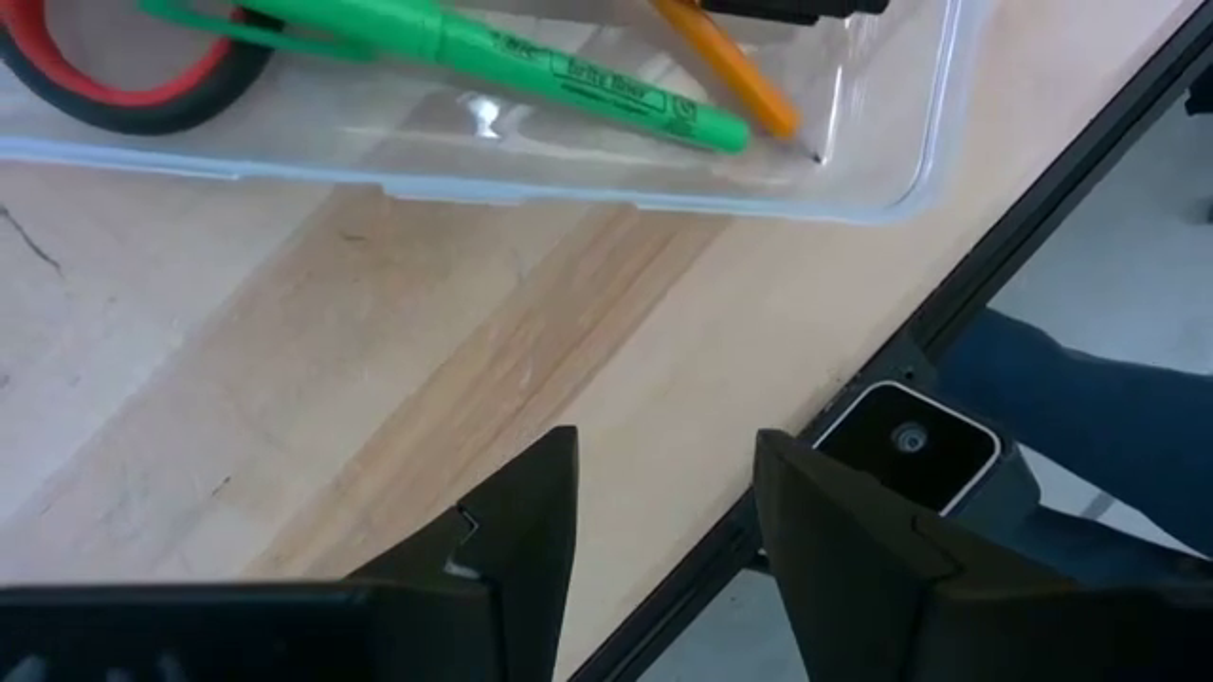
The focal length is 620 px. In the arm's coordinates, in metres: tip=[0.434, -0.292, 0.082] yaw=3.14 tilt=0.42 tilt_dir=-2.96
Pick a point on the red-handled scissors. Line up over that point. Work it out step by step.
Red-handled scissors: pixel (162, 110)
Spot straight below the gripper: (555, 360)
Offset right in the image ≈ -0.077 m
Offset up in the image ≈ 0.060 m
Image right, in the arm's axes = (cos(yaw), sin(yaw)) = (cos(3.14), sin(3.14)) = (-1.000, 0.002)
Image up, in the arm's axes = (-sin(yaw), cos(yaw)) = (-0.002, -1.000)
Move = offset right · image right + offset up · image up = -0.077 · (-1.000, 0.002) + 0.060 · (-0.002, -1.000) = (0.077, -0.060) m
New position = tip + move = (0.434, -0.292) + (0.077, -0.060) = (0.511, -0.352) m
Length of the move = √(0.077² + (-0.060)²) = 0.098 m
Lined up before the move (within 0.02 m)? 0.098 ≥ 0.02, so no
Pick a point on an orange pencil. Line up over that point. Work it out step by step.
Orange pencil: pixel (772, 110)
Spot straight below the gripper: (555, 360)
Offset right in the image ≈ 0.055 m
Offset up in the image ≈ 0.063 m
Image right, in the arm's axes = (cos(yaw), sin(yaw)) = (cos(3.14), sin(3.14)) = (-1.000, 0.002)
Image up, in the arm's axes = (-sin(yaw), cos(yaw)) = (-0.002, -1.000)
Move = offset right · image right + offset up · image up = 0.055 · (-1.000, 0.002) + 0.063 · (-0.002, -1.000) = (-0.055, -0.063) m
New position = tip + move = (0.434, -0.292) + (-0.055, -0.063) = (0.379, -0.355) m
Length of the move = √((-0.055)² + (-0.063)²) = 0.084 m
Lined up before the move (within 0.02 m)? 0.084 ≥ 0.02, so no
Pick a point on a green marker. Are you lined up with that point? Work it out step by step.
Green marker: pixel (402, 27)
Spot straight below the gripper: (555, 360)
Offset right in the image ≈ -0.034 m
Offset up in the image ≈ 0.075 m
Image right, in the arm's axes = (cos(yaw), sin(yaw)) = (cos(3.14), sin(3.14)) = (-1.000, 0.002)
Image up, in the arm's axes = (-sin(yaw), cos(yaw)) = (-0.002, -1.000)
Move = offset right · image right + offset up · image up = -0.034 · (-1.000, 0.002) + 0.075 · (-0.002, -1.000) = (0.034, -0.075) m
New position = tip + move = (0.434, -0.292) + (0.034, -0.075) = (0.468, -0.367) m
Length of the move = √(0.034² + (-0.075)²) = 0.082 m
Lined up (within 0.02 m)? 0.082 ≥ 0.02, so no
